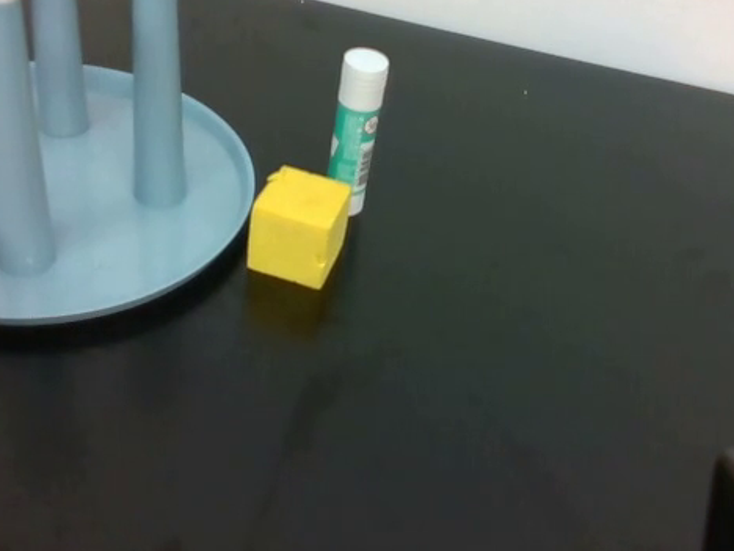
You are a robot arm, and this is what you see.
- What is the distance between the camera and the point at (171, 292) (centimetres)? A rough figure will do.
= 41
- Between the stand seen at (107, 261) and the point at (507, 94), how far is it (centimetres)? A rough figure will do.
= 27
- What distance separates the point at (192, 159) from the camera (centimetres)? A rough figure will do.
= 47
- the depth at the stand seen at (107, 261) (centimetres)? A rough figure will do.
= 41
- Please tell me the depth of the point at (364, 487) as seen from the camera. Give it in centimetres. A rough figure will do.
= 35
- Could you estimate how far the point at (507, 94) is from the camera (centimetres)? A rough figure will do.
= 57
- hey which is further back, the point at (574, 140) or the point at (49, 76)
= point at (574, 140)
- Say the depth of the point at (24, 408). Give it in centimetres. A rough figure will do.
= 35
